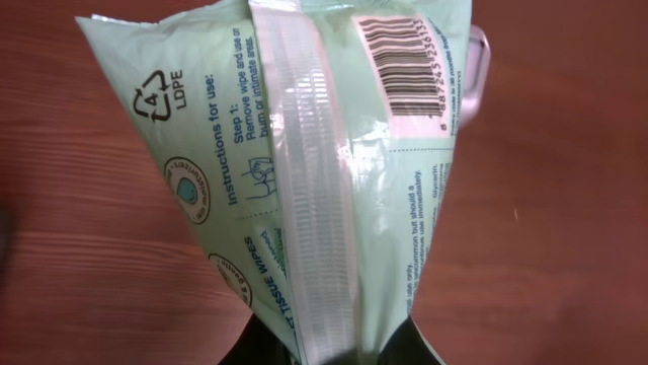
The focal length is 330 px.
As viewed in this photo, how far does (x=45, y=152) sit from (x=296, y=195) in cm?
43.2

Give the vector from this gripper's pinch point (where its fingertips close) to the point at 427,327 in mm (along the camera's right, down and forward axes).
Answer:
(142, 164, 354)

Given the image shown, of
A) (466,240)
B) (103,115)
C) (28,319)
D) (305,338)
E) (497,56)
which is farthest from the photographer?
(497,56)

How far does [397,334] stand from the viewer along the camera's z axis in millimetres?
69

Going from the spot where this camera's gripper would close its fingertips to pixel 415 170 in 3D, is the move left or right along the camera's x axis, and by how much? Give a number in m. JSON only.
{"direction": "right", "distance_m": 0.022}

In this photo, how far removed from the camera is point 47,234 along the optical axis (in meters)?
0.35

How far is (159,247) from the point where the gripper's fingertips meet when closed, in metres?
0.34

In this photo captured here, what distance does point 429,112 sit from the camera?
80mm

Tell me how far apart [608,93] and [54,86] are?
2.992ft

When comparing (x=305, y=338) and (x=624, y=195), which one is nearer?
(x=305, y=338)

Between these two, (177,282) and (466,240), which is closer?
(177,282)

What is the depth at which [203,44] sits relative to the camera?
70 millimetres

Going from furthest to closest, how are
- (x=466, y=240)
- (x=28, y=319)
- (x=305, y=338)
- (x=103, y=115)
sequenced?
1. (x=466, y=240)
2. (x=103, y=115)
3. (x=28, y=319)
4. (x=305, y=338)

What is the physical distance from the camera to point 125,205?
378 millimetres

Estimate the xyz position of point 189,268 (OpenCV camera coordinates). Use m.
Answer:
(-0.158, 0.099, 0.384)

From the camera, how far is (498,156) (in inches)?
21.14

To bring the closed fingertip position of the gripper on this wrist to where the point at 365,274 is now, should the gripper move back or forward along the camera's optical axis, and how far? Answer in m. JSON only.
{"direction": "back", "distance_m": 0.025}

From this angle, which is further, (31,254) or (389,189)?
(31,254)

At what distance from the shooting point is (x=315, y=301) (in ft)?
0.23

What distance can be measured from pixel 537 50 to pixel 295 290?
2.363 feet

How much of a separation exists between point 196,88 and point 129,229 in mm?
372

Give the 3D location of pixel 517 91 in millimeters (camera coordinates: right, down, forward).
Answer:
(340, -162, 575)

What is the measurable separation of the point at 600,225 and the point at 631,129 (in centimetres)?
22.5

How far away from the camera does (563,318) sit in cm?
51.2

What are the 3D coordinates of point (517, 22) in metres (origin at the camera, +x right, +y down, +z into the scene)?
(0.357, -0.297, 0.602)

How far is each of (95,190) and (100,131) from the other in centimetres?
7.0

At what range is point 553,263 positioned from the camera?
0.53m
